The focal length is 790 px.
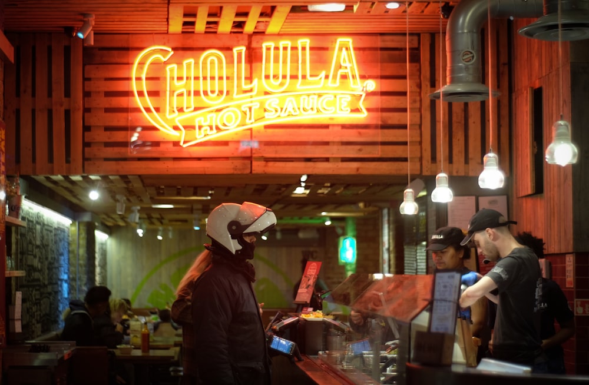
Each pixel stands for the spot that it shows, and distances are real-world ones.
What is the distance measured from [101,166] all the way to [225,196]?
3682 millimetres

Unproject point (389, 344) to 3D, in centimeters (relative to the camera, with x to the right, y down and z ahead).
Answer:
(53, 85, 441)

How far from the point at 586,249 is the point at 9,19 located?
595 cm

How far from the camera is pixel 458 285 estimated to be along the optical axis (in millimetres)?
3404

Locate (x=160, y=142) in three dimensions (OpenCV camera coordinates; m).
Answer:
(-1.43, -0.54, 8.41)

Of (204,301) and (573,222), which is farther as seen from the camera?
(573,222)

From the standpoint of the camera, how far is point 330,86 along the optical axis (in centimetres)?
852

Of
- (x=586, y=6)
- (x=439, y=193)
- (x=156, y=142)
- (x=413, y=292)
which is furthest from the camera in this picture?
(x=156, y=142)

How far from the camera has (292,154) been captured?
845cm

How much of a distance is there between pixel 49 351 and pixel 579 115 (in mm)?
5357

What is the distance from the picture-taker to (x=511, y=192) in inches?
339

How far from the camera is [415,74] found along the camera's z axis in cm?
869

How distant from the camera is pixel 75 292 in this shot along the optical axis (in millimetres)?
13516

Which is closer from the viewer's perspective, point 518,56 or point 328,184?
point 518,56

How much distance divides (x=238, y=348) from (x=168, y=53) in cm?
466

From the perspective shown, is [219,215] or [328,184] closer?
[219,215]

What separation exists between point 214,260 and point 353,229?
12.5 metres

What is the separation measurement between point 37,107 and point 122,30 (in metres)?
1.21

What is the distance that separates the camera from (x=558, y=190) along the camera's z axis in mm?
7266

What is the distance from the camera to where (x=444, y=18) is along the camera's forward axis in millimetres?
8102

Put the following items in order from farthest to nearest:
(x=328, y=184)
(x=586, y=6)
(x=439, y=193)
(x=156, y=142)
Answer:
(x=328, y=184) > (x=156, y=142) > (x=439, y=193) > (x=586, y=6)

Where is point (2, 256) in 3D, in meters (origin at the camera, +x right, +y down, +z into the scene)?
(-2.52, 0.56, 6.81)

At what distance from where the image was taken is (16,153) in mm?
8258
